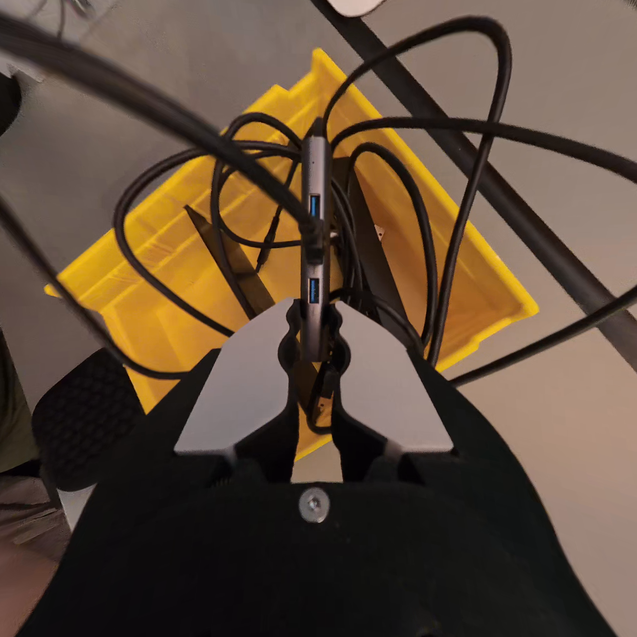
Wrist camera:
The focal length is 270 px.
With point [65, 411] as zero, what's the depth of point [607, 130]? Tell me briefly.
I'd say -3.7 inches.
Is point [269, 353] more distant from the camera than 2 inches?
Yes
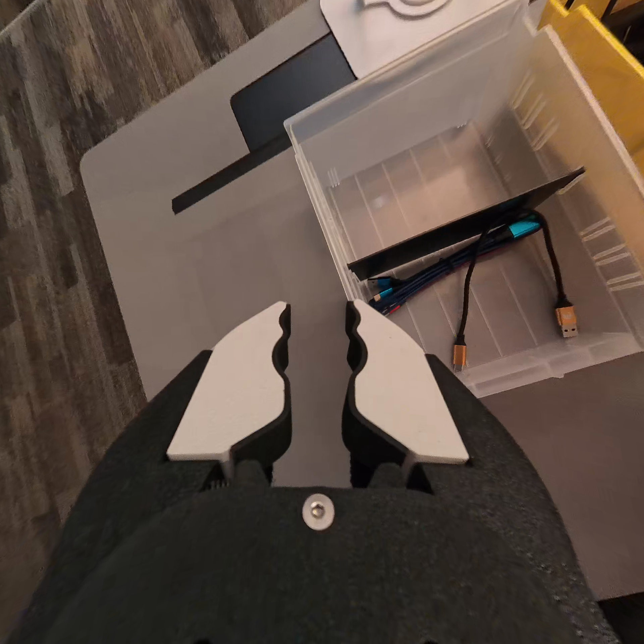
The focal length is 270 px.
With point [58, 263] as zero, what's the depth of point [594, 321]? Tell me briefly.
I'd say -46.5 inches.
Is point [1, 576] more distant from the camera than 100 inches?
No
